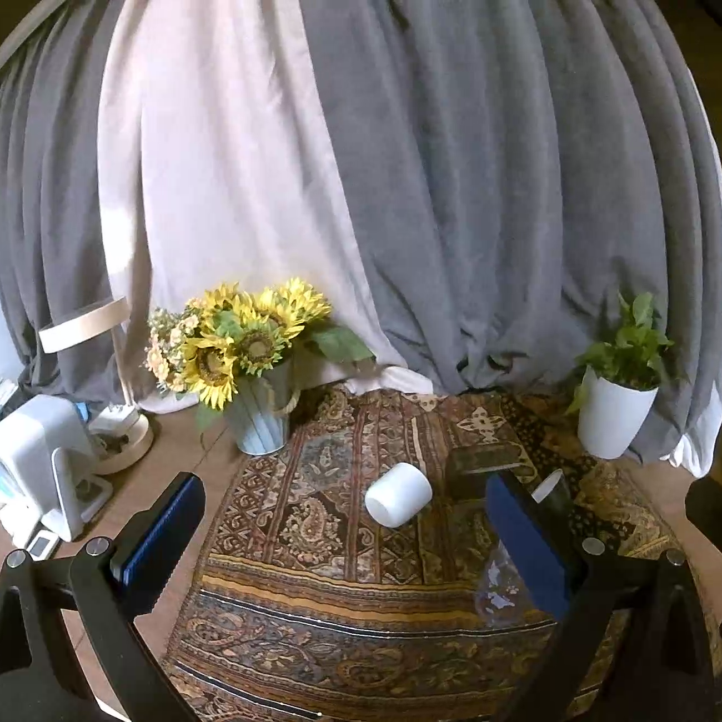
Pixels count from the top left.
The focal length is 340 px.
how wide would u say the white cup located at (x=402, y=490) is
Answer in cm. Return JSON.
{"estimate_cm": 8}
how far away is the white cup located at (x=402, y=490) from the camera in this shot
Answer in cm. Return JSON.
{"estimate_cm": 40}
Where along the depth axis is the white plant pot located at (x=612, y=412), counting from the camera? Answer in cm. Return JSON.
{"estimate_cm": 41}
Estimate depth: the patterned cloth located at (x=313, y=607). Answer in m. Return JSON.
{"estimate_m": 0.31}
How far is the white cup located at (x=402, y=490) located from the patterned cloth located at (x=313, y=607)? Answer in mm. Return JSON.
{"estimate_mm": 177}
